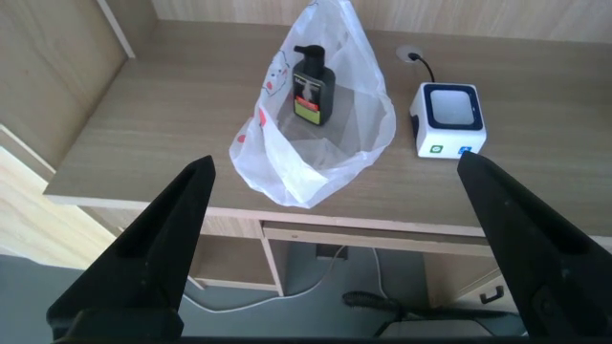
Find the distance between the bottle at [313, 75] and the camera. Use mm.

Approximately 470 mm.

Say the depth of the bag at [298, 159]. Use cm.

Approximately 39.6 cm.

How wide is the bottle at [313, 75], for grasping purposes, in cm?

Approximately 6.6 cm.

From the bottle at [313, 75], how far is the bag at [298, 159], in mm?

Approximately 148 mm.

